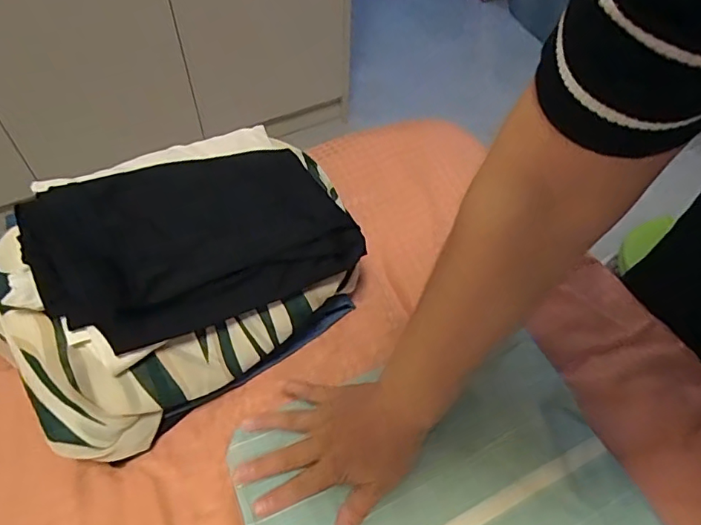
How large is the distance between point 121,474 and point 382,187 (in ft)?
1.411

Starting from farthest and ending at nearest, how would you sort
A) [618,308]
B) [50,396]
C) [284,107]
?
[284,107] → [618,308] → [50,396]

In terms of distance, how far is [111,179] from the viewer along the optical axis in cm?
45.3

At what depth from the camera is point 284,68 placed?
126.0 centimetres

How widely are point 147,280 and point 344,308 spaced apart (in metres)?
0.214

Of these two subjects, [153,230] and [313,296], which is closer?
[153,230]

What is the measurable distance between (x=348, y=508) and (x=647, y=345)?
0.348 metres

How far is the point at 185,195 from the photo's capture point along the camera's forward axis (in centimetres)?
46.4

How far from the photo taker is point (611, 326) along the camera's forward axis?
0.560 meters

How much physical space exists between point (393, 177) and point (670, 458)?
412 millimetres

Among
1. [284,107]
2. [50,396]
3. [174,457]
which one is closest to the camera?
[50,396]

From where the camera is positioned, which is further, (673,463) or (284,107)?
(284,107)

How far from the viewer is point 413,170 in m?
0.677

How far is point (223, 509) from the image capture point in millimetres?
443

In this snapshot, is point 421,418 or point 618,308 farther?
point 618,308

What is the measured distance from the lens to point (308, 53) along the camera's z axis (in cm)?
127.0

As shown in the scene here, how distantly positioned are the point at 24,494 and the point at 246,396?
0.205m

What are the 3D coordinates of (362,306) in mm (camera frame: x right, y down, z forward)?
(12, 47, 557)

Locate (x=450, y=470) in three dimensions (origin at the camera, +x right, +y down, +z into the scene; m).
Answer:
(0.082, 0.173, 0.441)

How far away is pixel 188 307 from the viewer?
1.371 feet

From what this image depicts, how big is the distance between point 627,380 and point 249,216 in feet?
1.286

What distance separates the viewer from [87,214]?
16.27 inches

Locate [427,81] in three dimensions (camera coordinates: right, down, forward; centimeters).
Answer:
(27.1, -65.2, 187.4)
